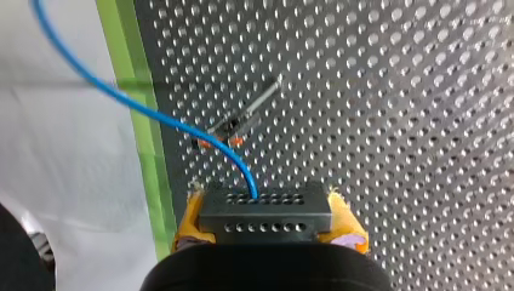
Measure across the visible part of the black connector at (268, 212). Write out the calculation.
True size ≈ 4.0 cm
Endpoints: (200, 215), (330, 211)
Size in pixels = √((330 - 200)² + (215 - 211)²) = 130 px
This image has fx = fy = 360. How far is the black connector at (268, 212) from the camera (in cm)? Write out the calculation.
Distance from the camera = focal length · true size / size in pixels = 360 · 4.0 / 130 = 11.1 cm
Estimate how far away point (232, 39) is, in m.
0.39
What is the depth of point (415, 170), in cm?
38.5
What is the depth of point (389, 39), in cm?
34.1
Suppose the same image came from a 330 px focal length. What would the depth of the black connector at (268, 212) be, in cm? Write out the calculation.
Distance from the camera = focal length · true size / size in pixels = 330 · 4.0 / 130 = 10.2 cm
